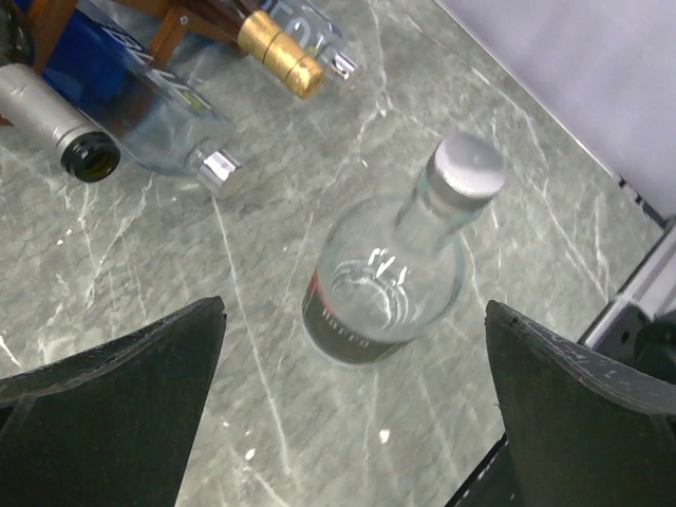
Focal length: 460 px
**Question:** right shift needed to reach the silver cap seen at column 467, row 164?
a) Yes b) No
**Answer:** a) Yes

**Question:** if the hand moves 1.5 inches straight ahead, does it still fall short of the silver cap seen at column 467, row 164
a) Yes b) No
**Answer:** a) Yes

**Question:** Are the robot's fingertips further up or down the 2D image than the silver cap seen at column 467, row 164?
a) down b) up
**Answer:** a) down

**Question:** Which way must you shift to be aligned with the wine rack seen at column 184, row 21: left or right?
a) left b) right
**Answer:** a) left

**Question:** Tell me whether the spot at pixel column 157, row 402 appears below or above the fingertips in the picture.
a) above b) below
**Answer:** b) below

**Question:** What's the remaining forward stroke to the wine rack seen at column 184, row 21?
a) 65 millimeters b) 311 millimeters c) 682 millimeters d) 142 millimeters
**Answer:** b) 311 millimeters

